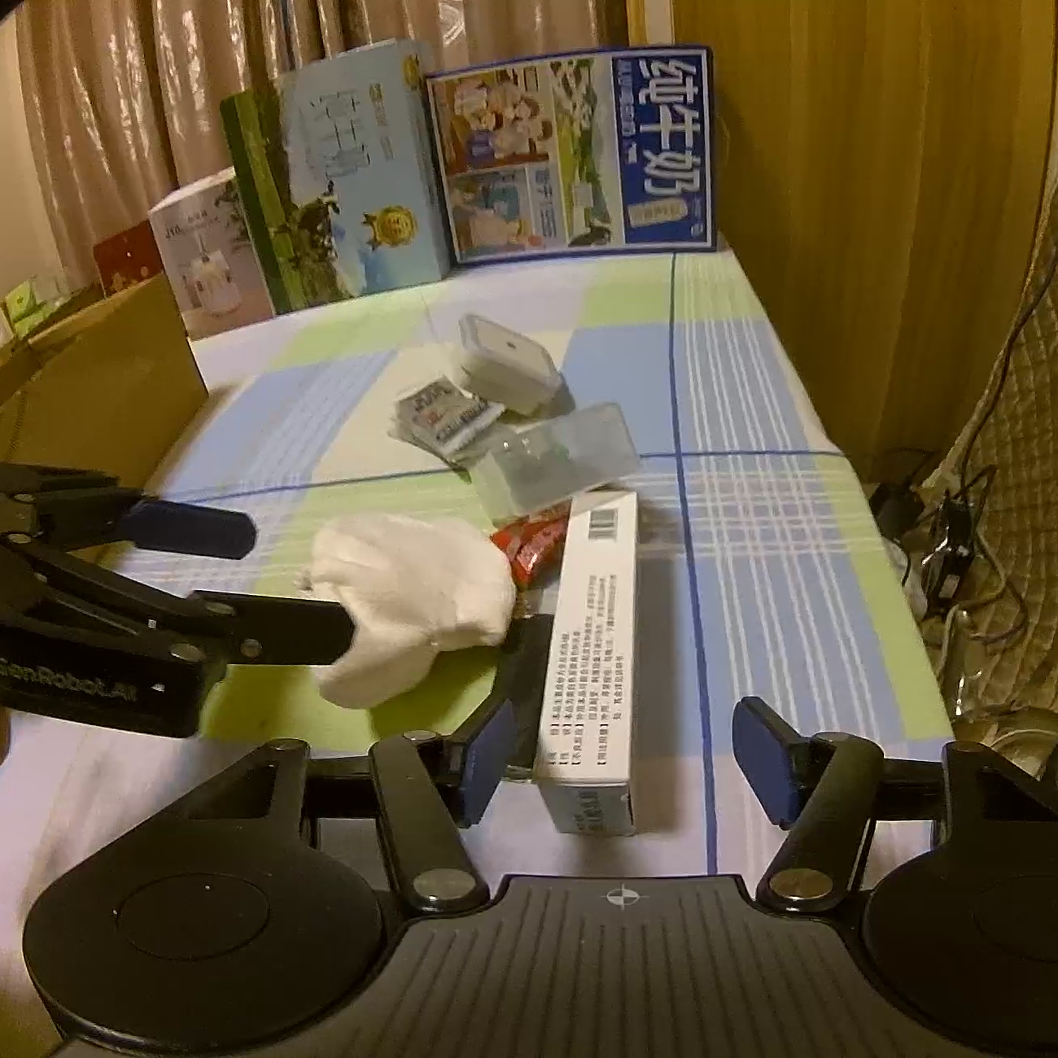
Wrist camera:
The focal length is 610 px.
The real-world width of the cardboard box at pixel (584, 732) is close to 0.026 meters.
